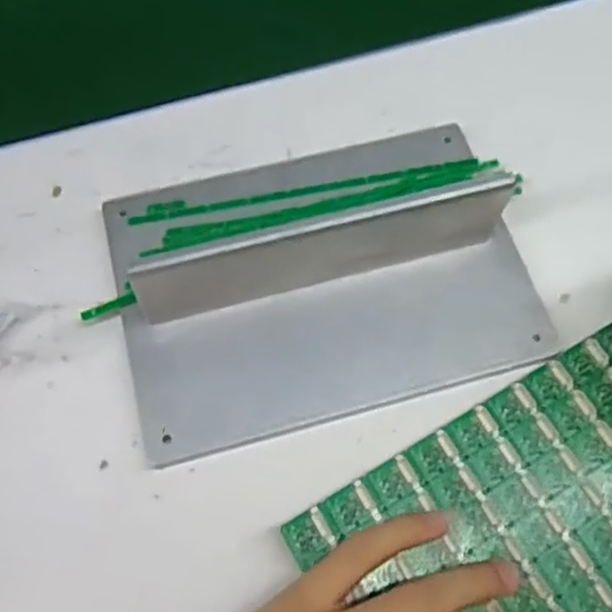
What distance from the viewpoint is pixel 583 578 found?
0.983ft

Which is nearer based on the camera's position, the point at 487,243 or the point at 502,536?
the point at 502,536

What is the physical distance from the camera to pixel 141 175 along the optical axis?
0.388m

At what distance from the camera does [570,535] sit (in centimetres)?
30.5

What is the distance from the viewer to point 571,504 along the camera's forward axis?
31.0 cm

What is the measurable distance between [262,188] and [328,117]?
6.8 cm

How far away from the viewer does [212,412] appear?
0.328 m

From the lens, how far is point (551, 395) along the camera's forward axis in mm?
328

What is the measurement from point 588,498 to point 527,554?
1.46 inches

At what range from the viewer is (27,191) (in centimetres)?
37.3

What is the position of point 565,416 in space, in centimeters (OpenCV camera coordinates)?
(11.7, 4.9, 32.4)

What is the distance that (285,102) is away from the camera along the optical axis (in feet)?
1.325

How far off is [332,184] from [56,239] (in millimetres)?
146

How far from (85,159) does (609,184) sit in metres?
0.293

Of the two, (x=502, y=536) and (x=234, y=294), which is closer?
(x=502, y=536)

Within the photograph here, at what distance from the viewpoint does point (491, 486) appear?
0.311 m

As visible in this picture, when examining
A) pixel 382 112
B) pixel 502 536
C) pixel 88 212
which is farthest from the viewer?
pixel 382 112

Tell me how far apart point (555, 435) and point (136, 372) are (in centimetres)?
19.1

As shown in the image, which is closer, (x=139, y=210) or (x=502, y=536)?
(x=502, y=536)

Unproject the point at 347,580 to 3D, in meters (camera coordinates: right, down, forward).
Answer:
(0.015, 0.101, 0.270)

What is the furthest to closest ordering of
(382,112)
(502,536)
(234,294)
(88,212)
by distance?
(382,112) → (88,212) → (234,294) → (502,536)

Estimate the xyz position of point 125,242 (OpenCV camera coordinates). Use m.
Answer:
(-0.091, -0.033, 0.358)

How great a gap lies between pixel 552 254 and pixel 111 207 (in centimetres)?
23.4
